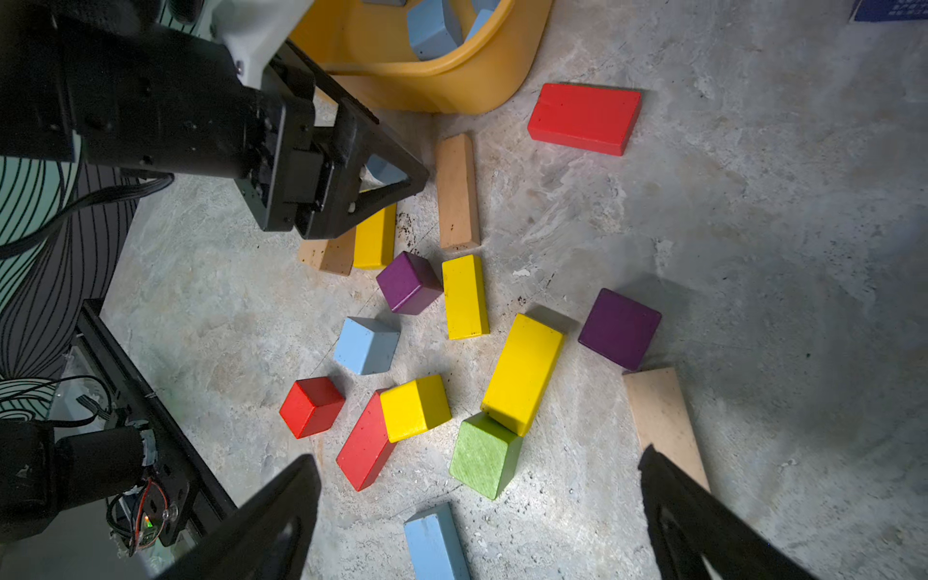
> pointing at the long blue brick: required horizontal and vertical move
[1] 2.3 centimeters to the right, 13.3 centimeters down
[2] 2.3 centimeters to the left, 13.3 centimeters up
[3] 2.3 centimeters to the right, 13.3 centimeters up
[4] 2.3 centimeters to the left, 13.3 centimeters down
4
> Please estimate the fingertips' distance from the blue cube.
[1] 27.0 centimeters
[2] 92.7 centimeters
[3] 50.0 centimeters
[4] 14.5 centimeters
4
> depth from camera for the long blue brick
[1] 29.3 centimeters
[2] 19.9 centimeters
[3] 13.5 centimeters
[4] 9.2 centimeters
2
